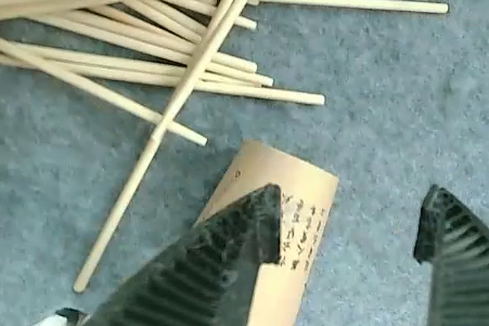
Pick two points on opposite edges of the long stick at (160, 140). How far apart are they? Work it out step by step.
Actual size ~ 16.0 cm
Endpoints: (80, 292), (224, 19)
Size in the image = sqrt((224 - 80)**2 + (292 - 19)**2) = 309 px
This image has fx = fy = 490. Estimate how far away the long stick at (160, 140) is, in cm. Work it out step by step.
Depth = focal length * actual size / size in the image = 490 * 16.0 / 309 = 25.4 cm
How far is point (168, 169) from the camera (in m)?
0.263
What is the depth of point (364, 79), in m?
0.283
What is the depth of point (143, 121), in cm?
25.9
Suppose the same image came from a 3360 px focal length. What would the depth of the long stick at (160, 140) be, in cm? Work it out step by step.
Depth = focal length * actual size / size in the image = 3360 * 16.0 / 309 = 174.0 cm
